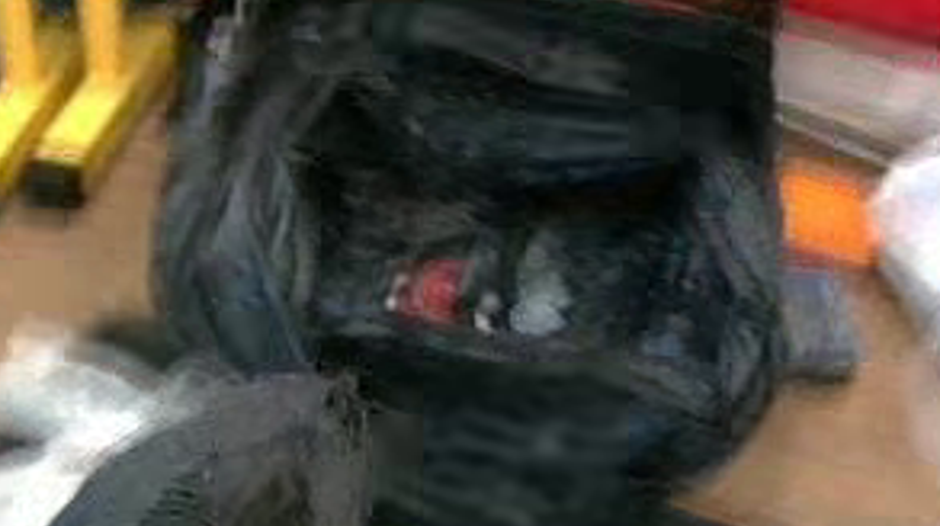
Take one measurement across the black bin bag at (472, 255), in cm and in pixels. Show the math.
Actual size ≈ 47.3 cm
Endpoints: (166, 199), (778, 312)
Size in the image = √((778 − 166)² + (312 − 199)²) = 622 px
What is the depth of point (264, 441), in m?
0.088
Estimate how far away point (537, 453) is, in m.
1.009
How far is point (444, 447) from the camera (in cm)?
101.4
